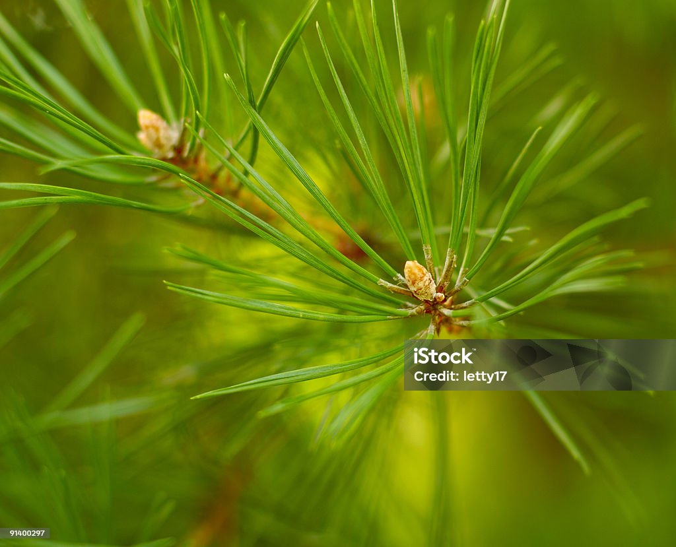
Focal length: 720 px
Lengthwise, the beige bud scale located at (157,134) comes in at around 0.4 in.
The beige bud scale located at (157,134) appears at a camera distance of 5.3 in.
